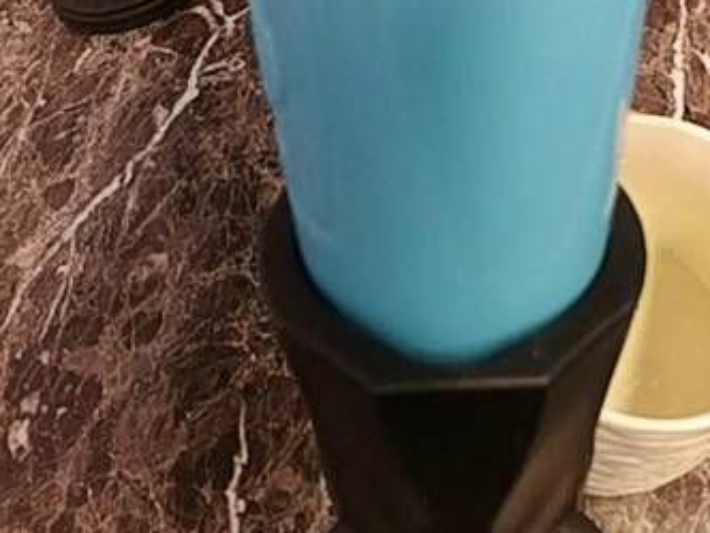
In this picture, how far from the camera is point column 217, row 266? A rough figure will do.
Looks like 0.29 m.
Estimate the distance between the camera and point column 522, row 168. A rough figure will do.
Close to 0.05 m.
Depth estimate for point column 236, row 345, please. A rough figure will do.
I'd say 0.28 m.
Could you work out the distance between point column 217, row 266 and point column 289, row 251? A rough figure will do.
The distance is about 0.22 m.
